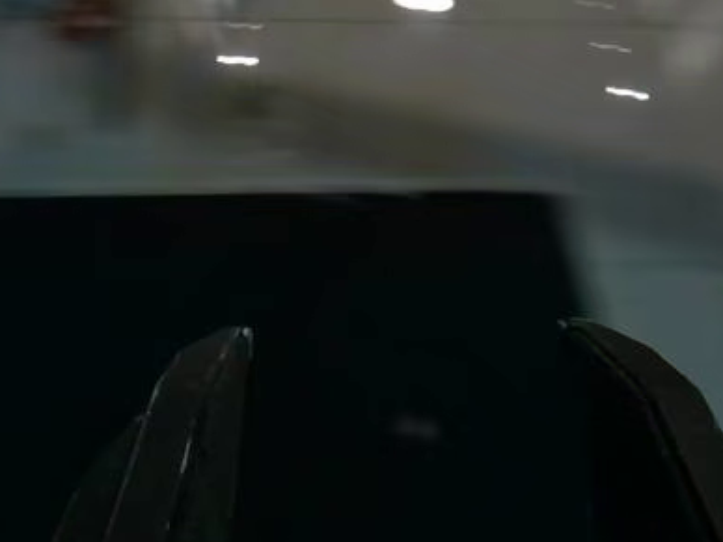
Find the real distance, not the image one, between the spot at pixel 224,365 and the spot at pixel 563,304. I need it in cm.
89.8

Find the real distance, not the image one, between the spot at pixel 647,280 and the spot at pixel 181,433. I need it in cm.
97.3

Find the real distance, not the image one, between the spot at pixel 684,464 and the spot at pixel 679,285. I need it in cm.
96.9

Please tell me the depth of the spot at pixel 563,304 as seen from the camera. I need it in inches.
37.3

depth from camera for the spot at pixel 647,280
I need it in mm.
974

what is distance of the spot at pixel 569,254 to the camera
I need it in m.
0.993

